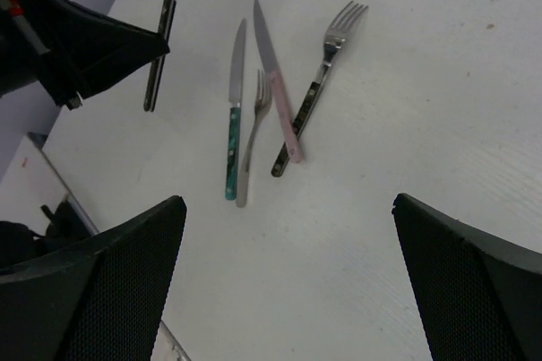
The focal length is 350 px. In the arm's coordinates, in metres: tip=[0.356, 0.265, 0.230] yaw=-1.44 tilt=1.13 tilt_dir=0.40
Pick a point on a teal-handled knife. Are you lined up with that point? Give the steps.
Teal-handled knife: at (237, 61)
Spot straight below the gripper: (402, 206)
Offset right in the image ≈ -0.196 m
Offset up in the image ≈ 0.187 m
Image right, in the arm's axes = (cos(yaw), sin(yaw)) = (cos(-1.44), sin(-1.44)) = (0.130, -0.991)
Image up, in the arm's axes = (-sin(yaw), cos(yaw)) = (0.991, 0.130)
Move = offset right * image right + offset up * image up = -0.196 * (0.130, -0.991) + 0.187 * (0.991, 0.130) = (0.160, 0.219) m
New position = tip + move = (0.356, 0.265) + (0.160, 0.219) = (0.516, 0.484) m
Distance to move = sqrt(0.160^2 + 0.219^2) = 0.271 m
Lined up (within 0.02 m)? 0.271 >= 0.02, so no
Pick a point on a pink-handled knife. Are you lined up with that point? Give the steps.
Pink-handled knife: at (262, 33)
Spot straight below the gripper: (402, 206)
Offset right in the image ≈ -0.159 m
Offset up in the image ≈ 0.217 m
Image right, in the arm's axes = (cos(yaw), sin(yaw)) = (cos(-1.44), sin(-1.44)) = (0.130, -0.991)
Image up, in the arm's axes = (-sin(yaw), cos(yaw)) = (0.991, 0.130)
Move = offset right * image right + offset up * image up = -0.159 * (0.130, -0.991) + 0.217 * (0.991, 0.130) = (0.194, 0.186) m
New position = tip + move = (0.356, 0.265) + (0.194, 0.186) = (0.550, 0.451) m
Distance to move = sqrt(0.194^2 + 0.186^2) = 0.269 m
Lined up (within 0.02 m)? 0.269 >= 0.02, so no
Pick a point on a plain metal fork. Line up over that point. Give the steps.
Plain metal fork: at (339, 29)
Spot straight below the gripper: (402, 206)
Offset right in the image ≈ -0.050 m
Offset up in the image ≈ 0.185 m
Image right, in the arm's axes = (cos(yaw), sin(yaw)) = (cos(-1.44), sin(-1.44)) = (0.130, -0.991)
Image up, in the arm's axes = (-sin(yaw), cos(yaw)) = (0.991, 0.130)
Move = offset right * image right + offset up * image up = -0.050 * (0.130, -0.991) + 0.185 * (0.991, 0.130) = (0.177, 0.074) m
New position = tip + move = (0.356, 0.265) + (0.177, 0.074) = (0.533, 0.339) m
Distance to move = sqrt(0.177^2 + 0.074^2) = 0.192 m
Lined up already (within 0.02 m)? 0.192 >= 0.02, so no
